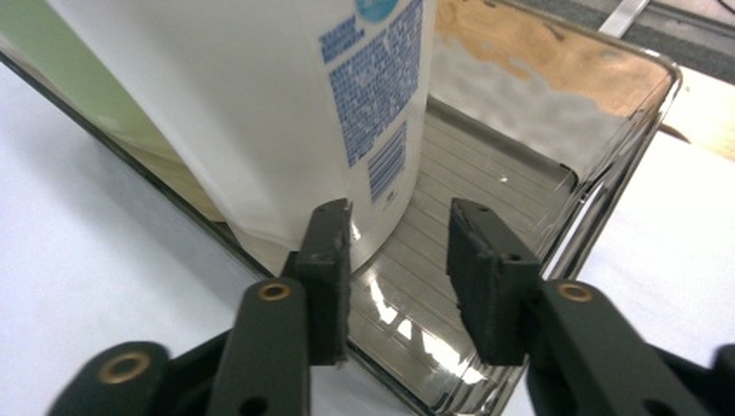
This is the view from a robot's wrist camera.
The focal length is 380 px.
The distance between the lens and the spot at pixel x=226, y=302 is 18.1 cm.
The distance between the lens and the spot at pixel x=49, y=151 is 23.0 cm.
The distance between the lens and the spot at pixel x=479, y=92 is 20.8 cm.
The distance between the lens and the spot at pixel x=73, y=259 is 19.6 cm.
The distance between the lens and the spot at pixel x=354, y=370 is 16.4 cm.
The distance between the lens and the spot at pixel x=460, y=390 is 15.7 cm.
